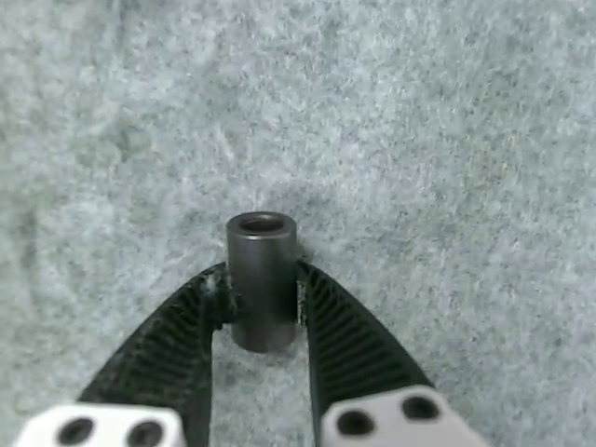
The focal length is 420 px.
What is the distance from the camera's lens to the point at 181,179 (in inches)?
4.72

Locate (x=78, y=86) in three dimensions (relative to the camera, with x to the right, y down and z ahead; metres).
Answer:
(-0.057, -0.035, 0.113)

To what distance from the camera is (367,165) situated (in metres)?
0.131

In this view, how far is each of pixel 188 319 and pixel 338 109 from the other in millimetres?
74

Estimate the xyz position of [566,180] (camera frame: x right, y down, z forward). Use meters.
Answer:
(0.094, -0.013, 0.146)

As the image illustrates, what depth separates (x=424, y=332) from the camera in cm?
13.8

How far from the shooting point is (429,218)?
5.38 inches

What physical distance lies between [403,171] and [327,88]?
0.115 feet

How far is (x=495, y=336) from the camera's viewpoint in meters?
0.144

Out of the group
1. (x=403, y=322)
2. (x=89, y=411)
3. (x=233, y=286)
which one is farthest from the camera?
(x=403, y=322)

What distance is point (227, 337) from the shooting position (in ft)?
0.413

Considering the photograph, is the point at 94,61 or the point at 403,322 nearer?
the point at 94,61

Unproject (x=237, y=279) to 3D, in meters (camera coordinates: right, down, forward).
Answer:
(-0.015, 0.017, 0.110)

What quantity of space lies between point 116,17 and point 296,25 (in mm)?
49

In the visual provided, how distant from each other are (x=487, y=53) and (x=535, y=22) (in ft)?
0.070

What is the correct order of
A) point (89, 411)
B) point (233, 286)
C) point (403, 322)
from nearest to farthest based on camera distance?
point (89, 411) < point (233, 286) < point (403, 322)

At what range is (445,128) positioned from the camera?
136 mm

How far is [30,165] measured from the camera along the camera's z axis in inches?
4.40

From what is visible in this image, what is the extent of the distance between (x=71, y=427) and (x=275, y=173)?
3.13 inches

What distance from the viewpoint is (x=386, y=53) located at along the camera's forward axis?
130 mm

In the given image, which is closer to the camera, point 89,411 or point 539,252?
point 89,411

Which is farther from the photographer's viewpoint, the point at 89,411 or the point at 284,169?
the point at 284,169

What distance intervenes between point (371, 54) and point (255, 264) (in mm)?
73
